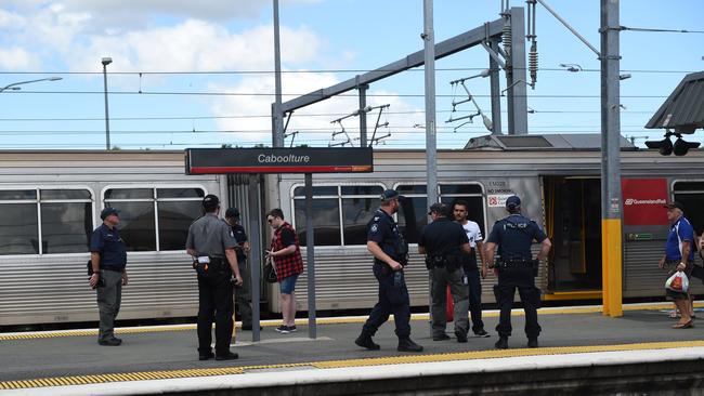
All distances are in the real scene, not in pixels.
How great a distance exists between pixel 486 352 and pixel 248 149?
3.44m

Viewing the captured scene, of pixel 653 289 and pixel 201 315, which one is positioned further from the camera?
pixel 653 289

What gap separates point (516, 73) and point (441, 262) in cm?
1218

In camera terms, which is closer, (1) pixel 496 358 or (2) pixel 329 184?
(1) pixel 496 358

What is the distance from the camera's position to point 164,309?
54.6 feet

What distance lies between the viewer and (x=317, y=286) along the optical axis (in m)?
17.3

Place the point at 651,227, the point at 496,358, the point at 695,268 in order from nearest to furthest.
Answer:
1. the point at 496,358
2. the point at 695,268
3. the point at 651,227

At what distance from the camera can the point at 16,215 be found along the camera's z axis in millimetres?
15938

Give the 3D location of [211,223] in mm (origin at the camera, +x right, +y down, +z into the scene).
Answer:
(-1457, 264, 11336)

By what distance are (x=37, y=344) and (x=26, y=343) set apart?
0.18 meters

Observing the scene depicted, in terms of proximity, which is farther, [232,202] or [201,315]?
[232,202]

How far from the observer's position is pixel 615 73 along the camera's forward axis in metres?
15.2

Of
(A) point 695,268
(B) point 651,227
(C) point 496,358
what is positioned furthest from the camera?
(B) point 651,227

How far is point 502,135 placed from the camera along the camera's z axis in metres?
19.4

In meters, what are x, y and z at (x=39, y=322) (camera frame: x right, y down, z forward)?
(-4.61, 1.84, 16.08)

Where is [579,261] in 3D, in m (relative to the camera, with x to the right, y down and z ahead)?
(4.11, 1.14, 19.69)

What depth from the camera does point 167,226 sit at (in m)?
16.7

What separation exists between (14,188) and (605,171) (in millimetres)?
8525

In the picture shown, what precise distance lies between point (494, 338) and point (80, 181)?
695 centimetres

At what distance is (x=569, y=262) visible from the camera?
64.5 ft

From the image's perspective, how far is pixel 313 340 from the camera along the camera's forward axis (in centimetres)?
1277

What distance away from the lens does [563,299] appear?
18.7 meters

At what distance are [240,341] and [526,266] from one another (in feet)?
11.9
